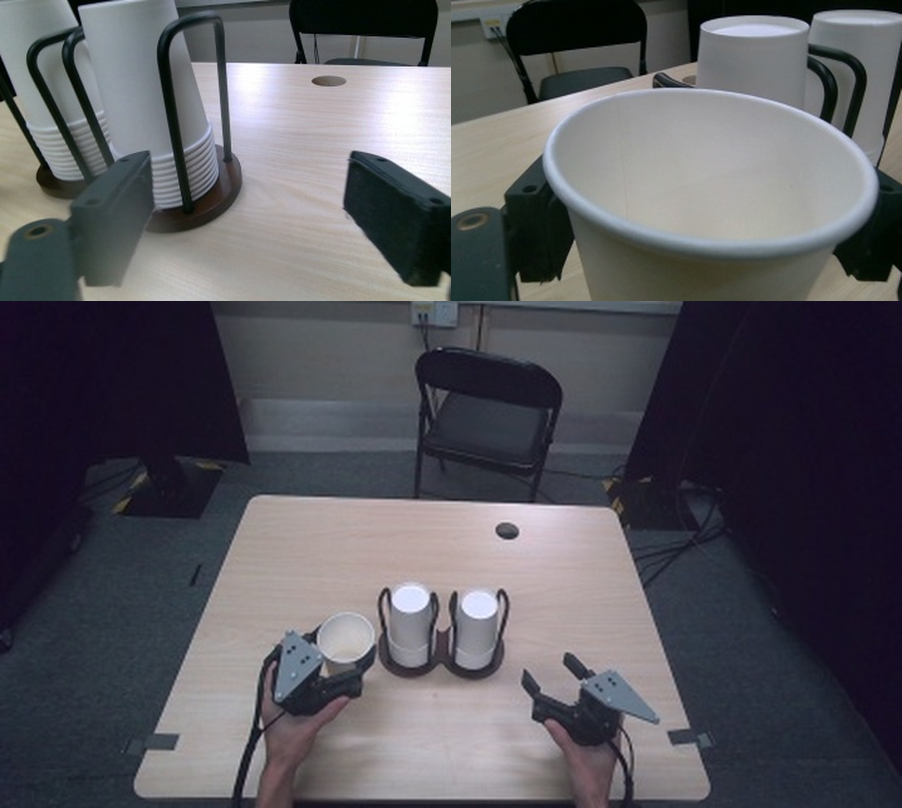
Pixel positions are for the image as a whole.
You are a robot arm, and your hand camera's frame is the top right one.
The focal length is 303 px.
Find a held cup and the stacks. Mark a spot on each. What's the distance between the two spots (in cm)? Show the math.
Held cup: pixel (709, 197), depth: about 10.7 cm
Stacks: pixel (753, 56), depth: about 13.8 cm
Offset in the image plane: about 6.3 cm
Depth offset = 13.8 - 10.7 = 3.1 cm
Total distance = sqrt(offset in the image plane^2 + depth offset^2) = sqrt(6.3^2 + 3.1^2) = 7.0 cm
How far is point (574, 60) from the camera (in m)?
1.536
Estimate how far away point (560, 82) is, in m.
1.230
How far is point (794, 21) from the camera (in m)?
0.163
